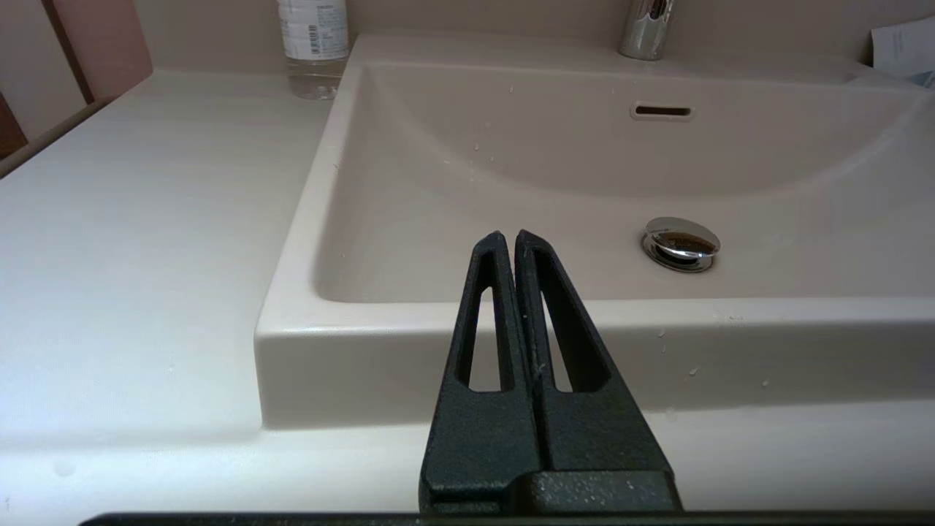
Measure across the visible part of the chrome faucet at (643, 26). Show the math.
Actual span ≈ 4.4 cm
Opposite edges: (626, 22), (666, 32)
Apparent span = √((666 − 626)² + (32 − 22)²) = 41 px
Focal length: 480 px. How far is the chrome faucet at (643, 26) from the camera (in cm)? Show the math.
Depth = focal length × actual span ÷ apparent span = 480 × 4.4 ÷ 41 = 51.5 cm
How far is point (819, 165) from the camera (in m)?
0.515
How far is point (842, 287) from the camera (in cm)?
39.9
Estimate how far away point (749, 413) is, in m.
0.226
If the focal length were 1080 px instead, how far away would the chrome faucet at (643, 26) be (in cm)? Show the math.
Depth = focal length × actual span ÷ apparent span = 1080 × 4.4 ÷ 41 = 115.9 cm
